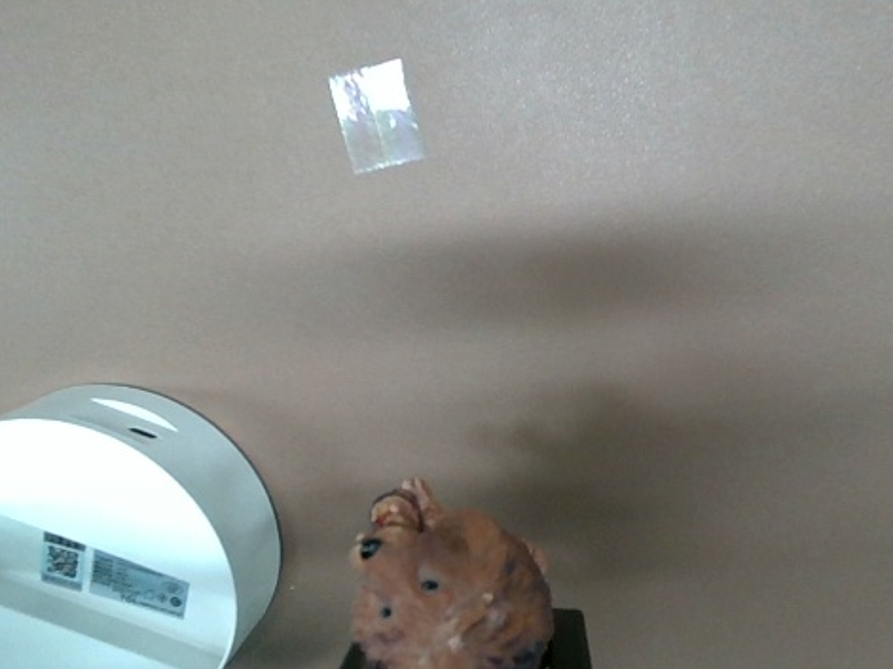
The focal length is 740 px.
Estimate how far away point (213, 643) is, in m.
0.250
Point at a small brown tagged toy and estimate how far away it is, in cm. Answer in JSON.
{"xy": [450, 614], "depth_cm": 12.1}
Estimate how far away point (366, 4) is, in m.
0.216
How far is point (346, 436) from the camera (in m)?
0.255
